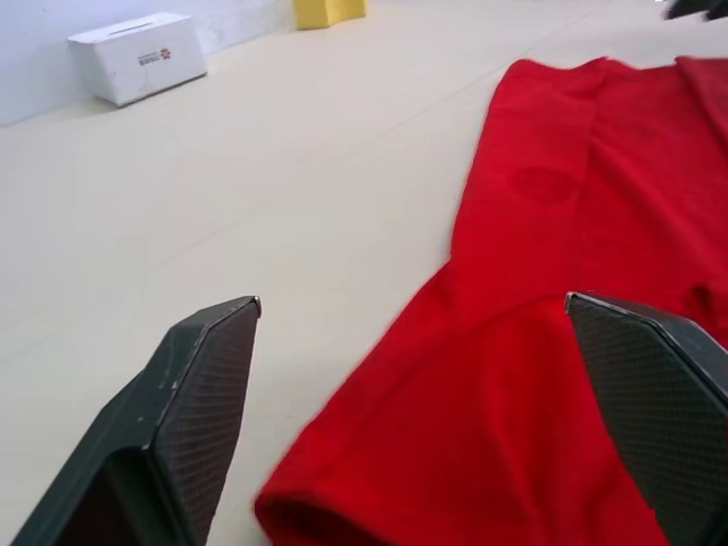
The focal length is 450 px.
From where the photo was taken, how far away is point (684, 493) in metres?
0.065

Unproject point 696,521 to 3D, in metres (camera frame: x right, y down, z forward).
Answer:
(0.047, 0.035, 0.062)

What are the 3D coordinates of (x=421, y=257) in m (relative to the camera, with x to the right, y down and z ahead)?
(0.032, -0.008, 0.249)

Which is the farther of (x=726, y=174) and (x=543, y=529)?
(x=726, y=174)

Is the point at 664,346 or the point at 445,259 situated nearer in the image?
the point at 664,346

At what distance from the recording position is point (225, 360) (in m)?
0.078

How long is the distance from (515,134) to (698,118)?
0.139m

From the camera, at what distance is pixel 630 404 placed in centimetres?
7.7

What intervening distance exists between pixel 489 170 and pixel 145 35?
0.444m

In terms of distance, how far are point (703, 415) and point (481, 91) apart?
0.435 m

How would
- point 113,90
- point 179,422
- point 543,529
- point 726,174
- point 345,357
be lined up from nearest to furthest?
1. point 179,422
2. point 543,529
3. point 345,357
4. point 726,174
5. point 113,90

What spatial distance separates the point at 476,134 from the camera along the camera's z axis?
14.43 inches

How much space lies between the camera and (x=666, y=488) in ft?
0.225

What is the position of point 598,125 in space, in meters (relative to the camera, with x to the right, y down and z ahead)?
(0.181, -0.113, 0.341)

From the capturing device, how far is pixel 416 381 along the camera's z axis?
0.165 metres

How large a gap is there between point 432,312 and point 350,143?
219 mm

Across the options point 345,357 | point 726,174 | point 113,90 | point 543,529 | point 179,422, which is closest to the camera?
point 179,422

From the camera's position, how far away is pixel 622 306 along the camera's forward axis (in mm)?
83

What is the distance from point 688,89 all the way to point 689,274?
0.863 feet

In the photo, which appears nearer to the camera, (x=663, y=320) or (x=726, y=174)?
(x=663, y=320)

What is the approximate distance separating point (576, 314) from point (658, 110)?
0.346m

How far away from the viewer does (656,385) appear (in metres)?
0.070

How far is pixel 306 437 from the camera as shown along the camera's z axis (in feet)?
0.510
